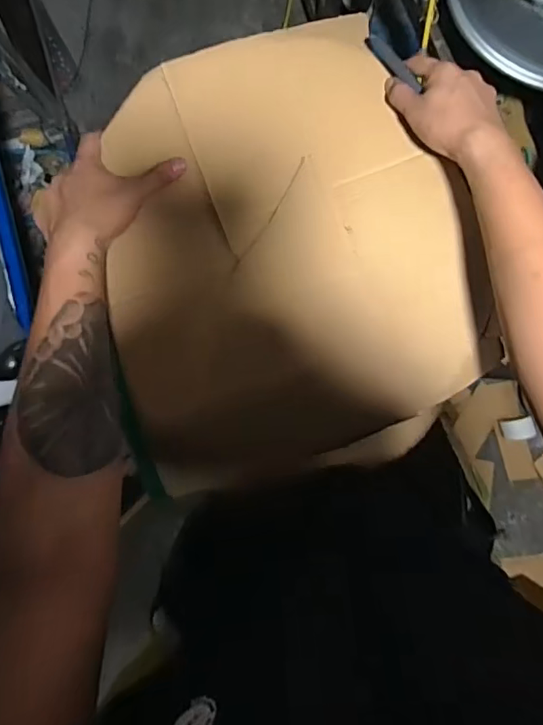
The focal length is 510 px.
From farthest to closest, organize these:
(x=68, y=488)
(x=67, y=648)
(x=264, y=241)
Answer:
(x=264, y=241) → (x=68, y=488) → (x=67, y=648)

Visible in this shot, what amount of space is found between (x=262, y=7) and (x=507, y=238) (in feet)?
5.484

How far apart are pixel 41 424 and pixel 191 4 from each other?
1.840m

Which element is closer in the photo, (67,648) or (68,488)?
(67,648)

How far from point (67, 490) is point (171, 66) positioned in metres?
0.416

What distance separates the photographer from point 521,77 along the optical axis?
2.867ft

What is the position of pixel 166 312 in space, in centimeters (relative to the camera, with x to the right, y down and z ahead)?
(-10.3, -5.9, 50.0)

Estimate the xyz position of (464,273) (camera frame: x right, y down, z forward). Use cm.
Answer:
(18.9, -9.6, 48.7)

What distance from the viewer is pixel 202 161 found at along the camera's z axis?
0.502 m

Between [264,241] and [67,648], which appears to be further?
[264,241]

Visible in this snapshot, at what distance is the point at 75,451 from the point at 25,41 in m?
1.544

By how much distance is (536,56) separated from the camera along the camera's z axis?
826 millimetres

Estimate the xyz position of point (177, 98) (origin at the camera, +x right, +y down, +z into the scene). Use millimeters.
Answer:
(-100, -287, 492)

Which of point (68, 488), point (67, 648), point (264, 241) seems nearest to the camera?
point (67, 648)

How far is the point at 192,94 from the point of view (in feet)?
1.622

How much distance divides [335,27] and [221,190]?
228 mm

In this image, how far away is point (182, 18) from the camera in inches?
64.55

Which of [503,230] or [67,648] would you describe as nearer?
[67,648]

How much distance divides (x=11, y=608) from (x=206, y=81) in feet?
1.555

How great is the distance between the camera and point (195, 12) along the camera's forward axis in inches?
63.62

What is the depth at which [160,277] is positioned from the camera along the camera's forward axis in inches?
19.36

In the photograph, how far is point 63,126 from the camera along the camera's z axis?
55.16 inches

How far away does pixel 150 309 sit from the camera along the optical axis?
495mm
